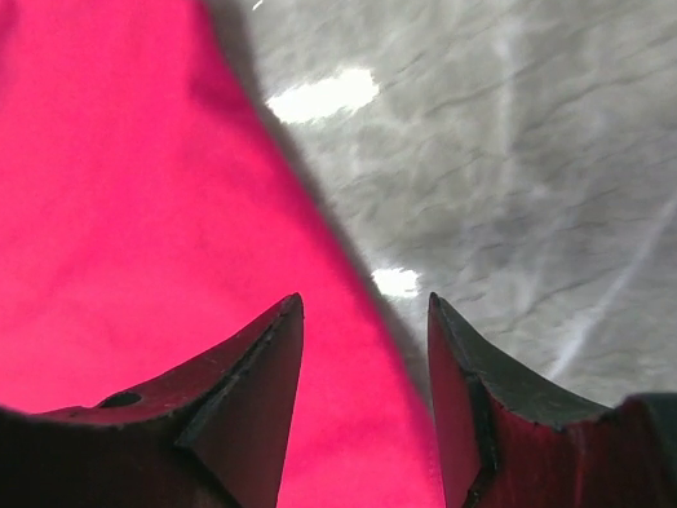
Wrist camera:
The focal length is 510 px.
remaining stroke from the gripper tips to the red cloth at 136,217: 4.8 centimeters
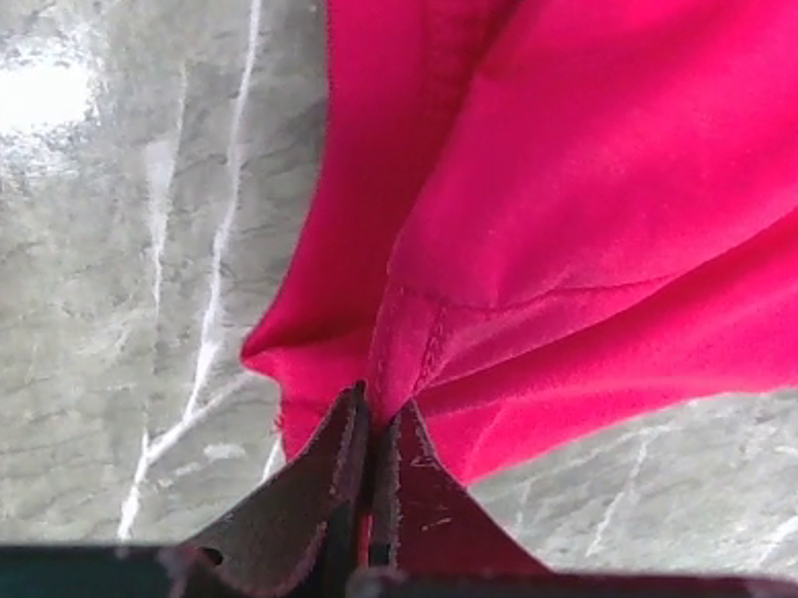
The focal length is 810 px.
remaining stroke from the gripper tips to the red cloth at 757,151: 4.7 centimeters
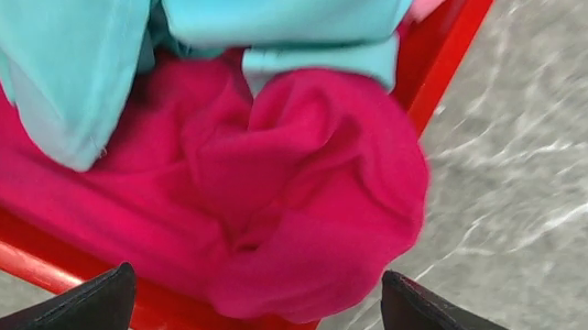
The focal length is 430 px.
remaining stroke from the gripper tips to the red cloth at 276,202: 6.5 centimeters
